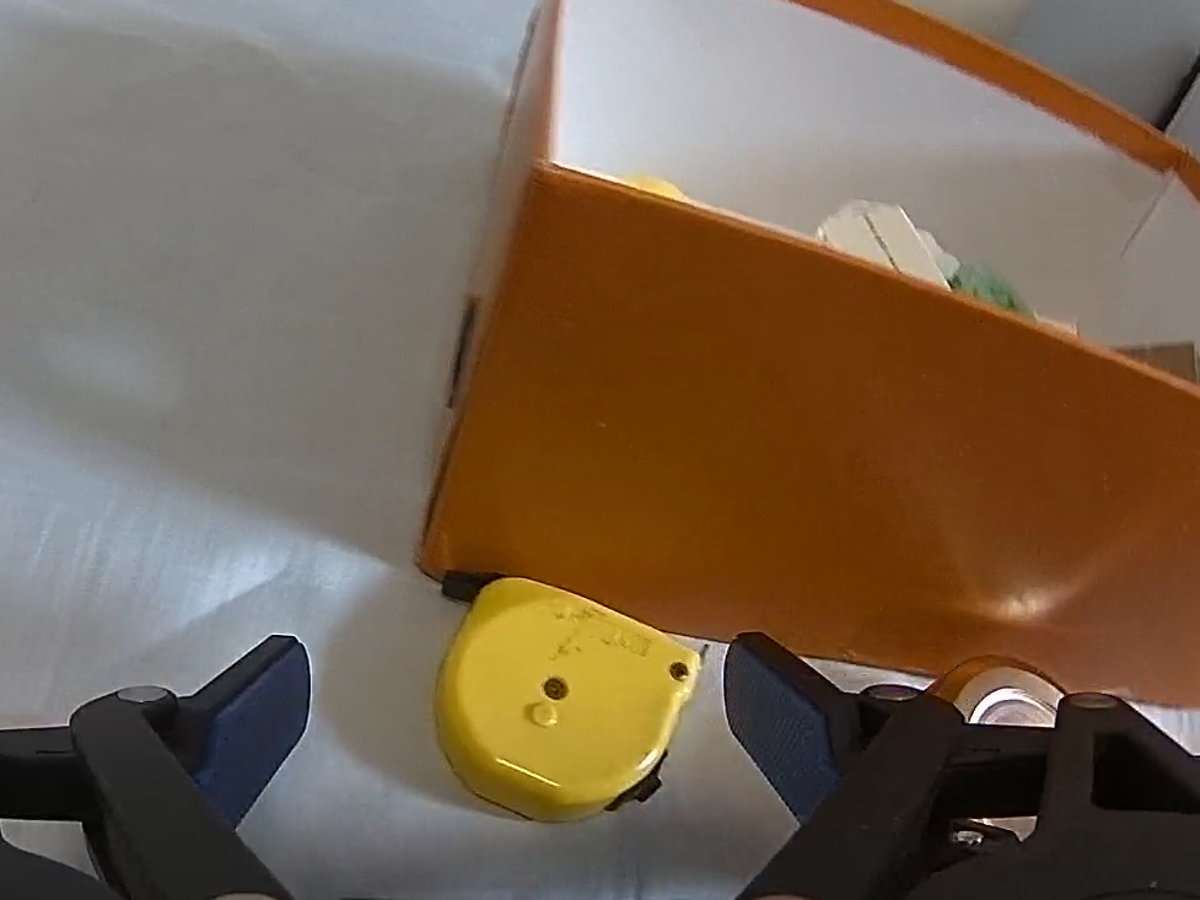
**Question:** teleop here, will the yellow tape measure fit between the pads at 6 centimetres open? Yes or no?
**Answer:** Yes

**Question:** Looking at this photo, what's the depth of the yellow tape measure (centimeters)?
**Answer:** Somewhere near 18.5 centimetres.

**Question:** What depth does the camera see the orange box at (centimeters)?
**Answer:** Around 17.1 centimetres.

